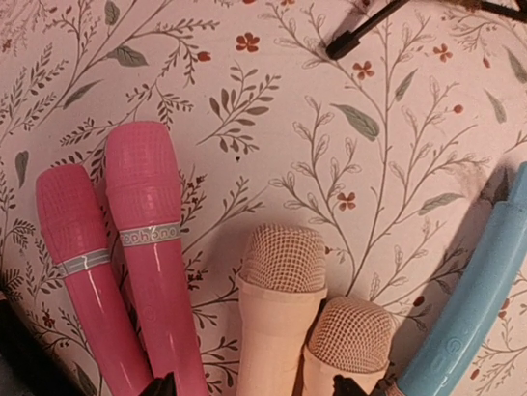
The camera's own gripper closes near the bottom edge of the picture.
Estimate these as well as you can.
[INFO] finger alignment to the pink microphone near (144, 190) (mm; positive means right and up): -59, 32
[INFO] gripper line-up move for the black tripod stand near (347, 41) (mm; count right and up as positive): 60, 116
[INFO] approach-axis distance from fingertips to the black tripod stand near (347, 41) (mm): 151
